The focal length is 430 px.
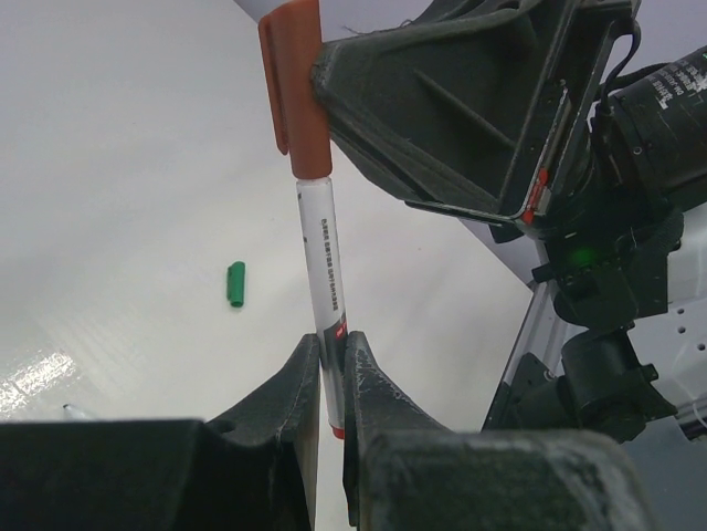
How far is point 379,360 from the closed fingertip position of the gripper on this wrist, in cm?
26.9

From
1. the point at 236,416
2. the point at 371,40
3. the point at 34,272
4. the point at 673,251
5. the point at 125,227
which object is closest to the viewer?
the point at 236,416

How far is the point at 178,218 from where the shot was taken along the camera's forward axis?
381 millimetres

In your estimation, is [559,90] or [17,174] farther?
[17,174]

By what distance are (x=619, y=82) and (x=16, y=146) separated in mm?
424

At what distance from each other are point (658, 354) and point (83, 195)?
479 mm

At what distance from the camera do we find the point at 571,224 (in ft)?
0.778

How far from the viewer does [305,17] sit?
97 mm

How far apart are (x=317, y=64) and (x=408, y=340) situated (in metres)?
0.370

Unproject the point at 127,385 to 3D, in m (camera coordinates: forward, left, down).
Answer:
(0.278, 0.151, 0.076)

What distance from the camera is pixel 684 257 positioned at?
241mm

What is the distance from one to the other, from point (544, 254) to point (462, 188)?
0.526 ft

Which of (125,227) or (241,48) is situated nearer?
(125,227)

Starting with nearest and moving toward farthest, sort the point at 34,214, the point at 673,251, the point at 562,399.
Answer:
1. the point at 673,251
2. the point at 34,214
3. the point at 562,399

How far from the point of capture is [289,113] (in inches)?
4.16

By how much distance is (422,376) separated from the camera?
0.426 m

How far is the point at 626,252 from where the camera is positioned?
24.0 cm

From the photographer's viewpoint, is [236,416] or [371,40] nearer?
[236,416]

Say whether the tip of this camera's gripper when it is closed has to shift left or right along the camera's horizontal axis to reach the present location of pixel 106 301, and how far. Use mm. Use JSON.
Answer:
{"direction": "left", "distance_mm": 172}

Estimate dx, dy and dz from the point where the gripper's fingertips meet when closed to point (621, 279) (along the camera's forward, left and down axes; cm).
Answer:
(9.3, -15.6, -1.9)

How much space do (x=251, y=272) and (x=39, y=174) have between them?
0.594 feet

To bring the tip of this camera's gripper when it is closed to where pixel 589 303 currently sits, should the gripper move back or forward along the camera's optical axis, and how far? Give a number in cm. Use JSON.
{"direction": "forward", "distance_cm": 10.5}

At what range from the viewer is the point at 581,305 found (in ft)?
0.837

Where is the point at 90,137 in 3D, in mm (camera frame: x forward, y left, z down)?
(381, 241, -118)

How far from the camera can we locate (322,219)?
118mm

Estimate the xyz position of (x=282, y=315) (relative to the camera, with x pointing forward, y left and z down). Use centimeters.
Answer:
(37.9, 6.8, 4.1)

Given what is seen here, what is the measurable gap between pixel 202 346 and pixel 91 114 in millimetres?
253
